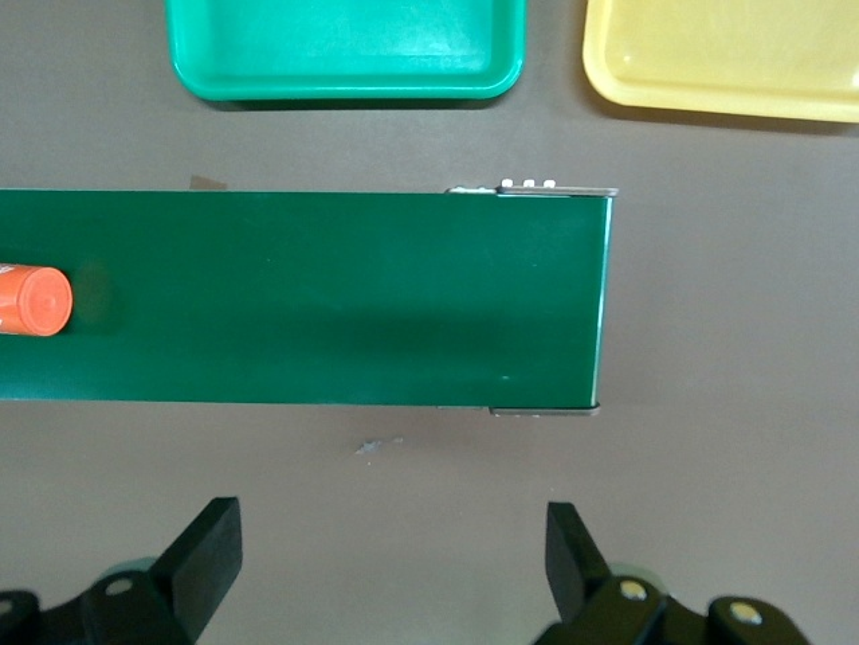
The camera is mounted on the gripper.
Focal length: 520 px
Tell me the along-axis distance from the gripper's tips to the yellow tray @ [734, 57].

24.9cm

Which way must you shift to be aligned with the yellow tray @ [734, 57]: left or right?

right

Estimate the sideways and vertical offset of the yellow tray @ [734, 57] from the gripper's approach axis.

right: 24.0cm, up: 23.3cm

